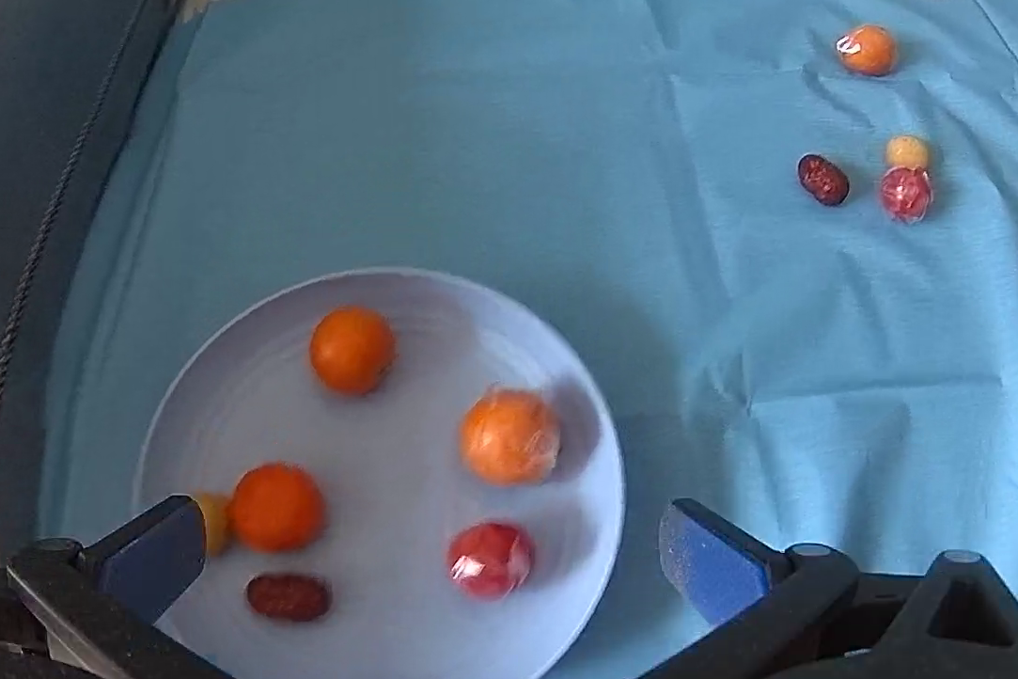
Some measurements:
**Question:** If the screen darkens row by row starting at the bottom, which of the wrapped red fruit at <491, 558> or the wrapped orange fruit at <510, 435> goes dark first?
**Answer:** The wrapped red fruit.

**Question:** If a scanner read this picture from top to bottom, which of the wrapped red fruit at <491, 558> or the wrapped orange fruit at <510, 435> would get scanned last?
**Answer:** The wrapped red fruit.

